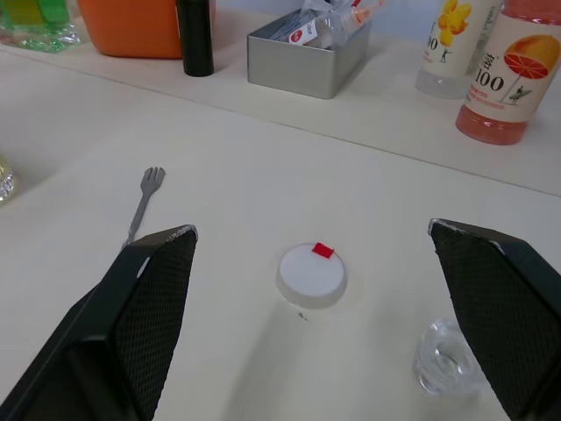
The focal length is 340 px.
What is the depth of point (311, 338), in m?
0.168
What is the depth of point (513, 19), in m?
0.283
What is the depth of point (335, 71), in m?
0.374
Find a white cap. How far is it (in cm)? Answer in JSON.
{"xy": [310, 278], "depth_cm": 18.9}
